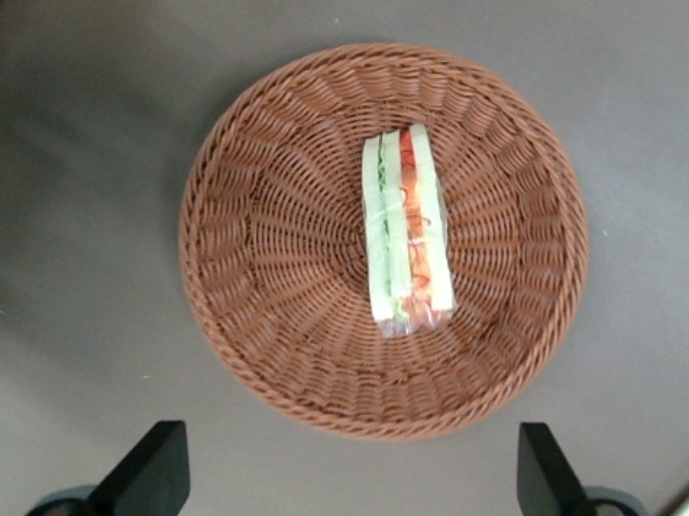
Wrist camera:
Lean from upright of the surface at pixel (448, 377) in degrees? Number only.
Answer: 29
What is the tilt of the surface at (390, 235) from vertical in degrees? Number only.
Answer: 45
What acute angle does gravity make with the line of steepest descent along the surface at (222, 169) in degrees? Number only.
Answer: 31
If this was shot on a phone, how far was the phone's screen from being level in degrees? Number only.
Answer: 15
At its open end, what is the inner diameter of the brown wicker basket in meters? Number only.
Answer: 0.27
